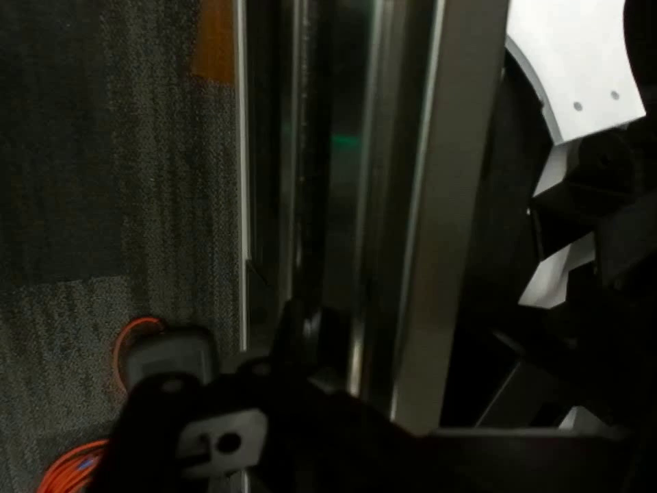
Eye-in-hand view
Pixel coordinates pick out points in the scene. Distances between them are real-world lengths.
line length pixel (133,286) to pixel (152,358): 132 mm
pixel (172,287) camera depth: 911 mm
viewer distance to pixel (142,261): 874 mm
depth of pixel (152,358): 901 mm
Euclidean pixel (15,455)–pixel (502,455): 1042 mm
